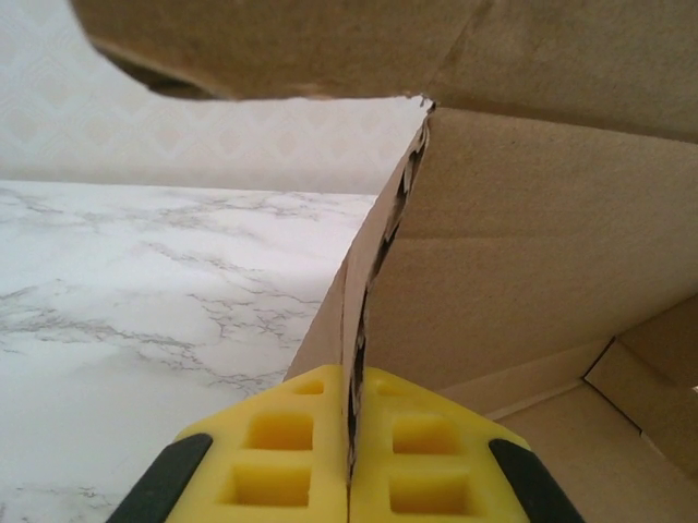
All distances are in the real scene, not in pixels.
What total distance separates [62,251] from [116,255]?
0.131ft

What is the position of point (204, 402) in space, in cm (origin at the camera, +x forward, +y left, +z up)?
(25.3, 8.5, -8.5)

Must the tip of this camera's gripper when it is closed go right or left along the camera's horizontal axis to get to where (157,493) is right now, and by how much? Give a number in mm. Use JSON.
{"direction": "left", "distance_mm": 24}

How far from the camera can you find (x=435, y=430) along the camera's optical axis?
0.071 metres

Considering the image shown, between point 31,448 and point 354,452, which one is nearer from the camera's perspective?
point 354,452

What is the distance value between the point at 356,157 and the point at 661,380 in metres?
0.379

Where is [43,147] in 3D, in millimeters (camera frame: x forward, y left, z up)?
(415, 299, 110)

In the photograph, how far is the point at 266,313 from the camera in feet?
1.071

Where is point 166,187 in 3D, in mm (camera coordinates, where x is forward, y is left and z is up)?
(457, 195, 77)

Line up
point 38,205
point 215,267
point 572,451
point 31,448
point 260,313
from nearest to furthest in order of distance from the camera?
point 31,448, point 572,451, point 260,313, point 215,267, point 38,205

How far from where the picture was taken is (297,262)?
39.0cm

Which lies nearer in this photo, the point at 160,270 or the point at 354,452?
the point at 354,452

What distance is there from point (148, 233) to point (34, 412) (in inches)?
7.38

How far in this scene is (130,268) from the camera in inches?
13.32

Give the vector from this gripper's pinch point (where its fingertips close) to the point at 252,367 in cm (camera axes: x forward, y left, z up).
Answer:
(18.6, 6.4, -4.2)

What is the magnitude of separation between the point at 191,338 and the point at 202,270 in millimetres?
78

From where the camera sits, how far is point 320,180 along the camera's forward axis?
53.0 cm

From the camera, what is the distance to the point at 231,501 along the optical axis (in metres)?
0.058

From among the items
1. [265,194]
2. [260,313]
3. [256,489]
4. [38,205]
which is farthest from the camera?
[265,194]

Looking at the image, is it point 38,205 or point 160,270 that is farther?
point 38,205

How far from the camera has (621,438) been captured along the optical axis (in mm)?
280

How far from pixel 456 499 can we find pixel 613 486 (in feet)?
0.844

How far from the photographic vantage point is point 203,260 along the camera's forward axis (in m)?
0.364

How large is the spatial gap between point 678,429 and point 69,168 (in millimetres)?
557

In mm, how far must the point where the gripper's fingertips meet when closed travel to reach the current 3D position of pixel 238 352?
211

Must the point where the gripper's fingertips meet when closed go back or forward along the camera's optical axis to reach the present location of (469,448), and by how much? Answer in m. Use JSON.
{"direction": "back", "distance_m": 0.033}

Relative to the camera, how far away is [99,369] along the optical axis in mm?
257
